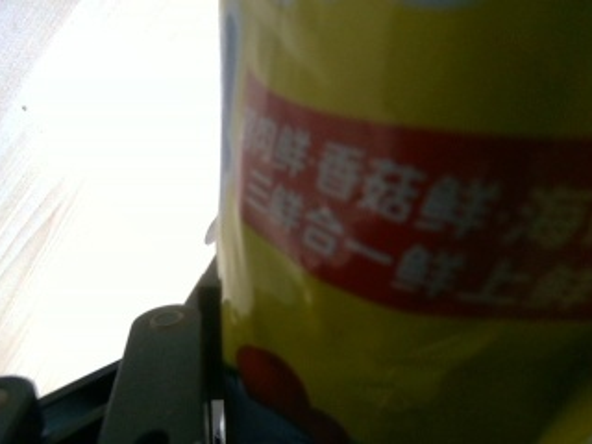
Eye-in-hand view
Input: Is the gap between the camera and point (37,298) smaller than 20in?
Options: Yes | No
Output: Yes
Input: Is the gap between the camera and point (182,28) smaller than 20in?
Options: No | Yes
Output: Yes
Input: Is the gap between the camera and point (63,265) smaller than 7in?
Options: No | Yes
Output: No
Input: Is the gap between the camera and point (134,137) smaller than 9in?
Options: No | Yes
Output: No
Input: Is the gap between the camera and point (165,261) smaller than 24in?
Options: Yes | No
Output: Yes
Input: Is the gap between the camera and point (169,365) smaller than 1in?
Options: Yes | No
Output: No
